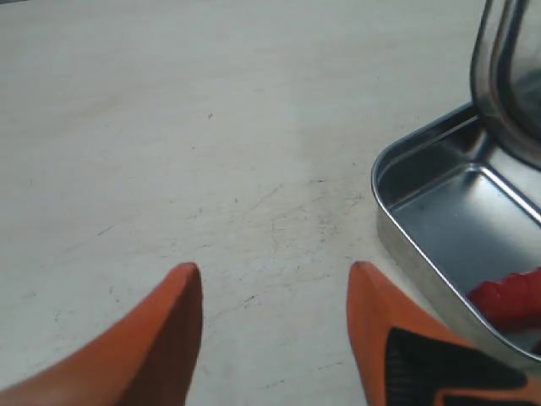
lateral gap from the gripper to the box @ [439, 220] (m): right by 0.122
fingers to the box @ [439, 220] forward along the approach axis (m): 0.174
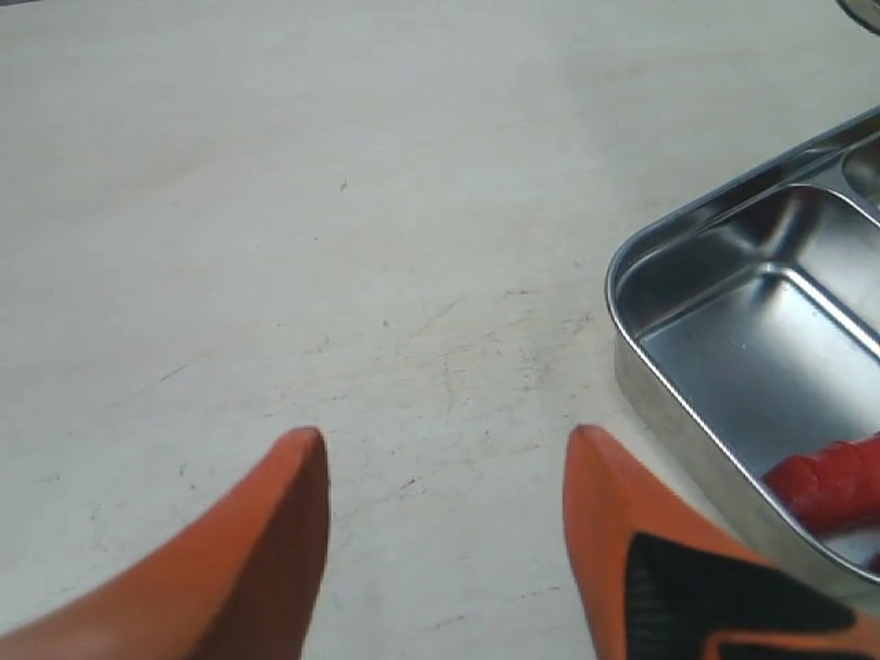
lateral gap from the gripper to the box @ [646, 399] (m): right by 0.080
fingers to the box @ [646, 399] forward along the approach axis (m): 0.134
